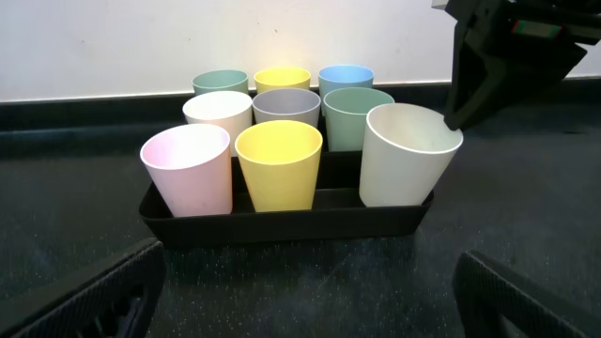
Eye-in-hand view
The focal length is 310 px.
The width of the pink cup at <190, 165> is 67 mm.
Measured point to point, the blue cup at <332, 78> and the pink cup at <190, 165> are 264 mm apart.
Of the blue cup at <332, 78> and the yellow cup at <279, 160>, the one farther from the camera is the blue cup.
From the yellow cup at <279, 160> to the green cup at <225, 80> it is 211 mm.
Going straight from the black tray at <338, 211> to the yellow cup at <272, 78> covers 254 mm.
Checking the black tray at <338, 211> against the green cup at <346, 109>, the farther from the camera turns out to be the green cup.
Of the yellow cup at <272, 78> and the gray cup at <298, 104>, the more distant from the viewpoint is the yellow cup.
